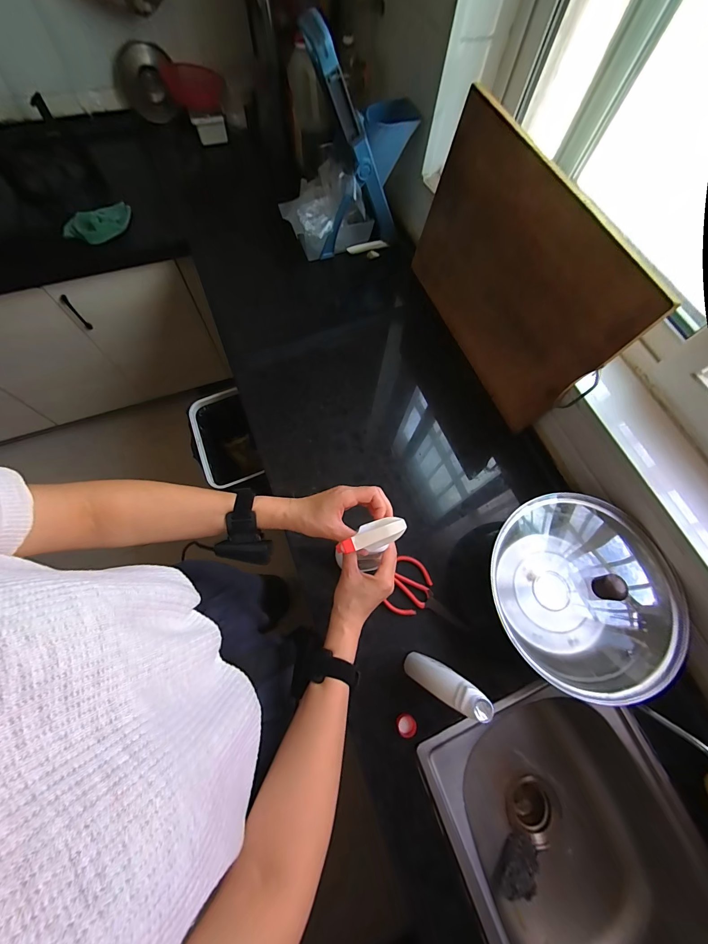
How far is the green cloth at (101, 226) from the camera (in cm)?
89.8
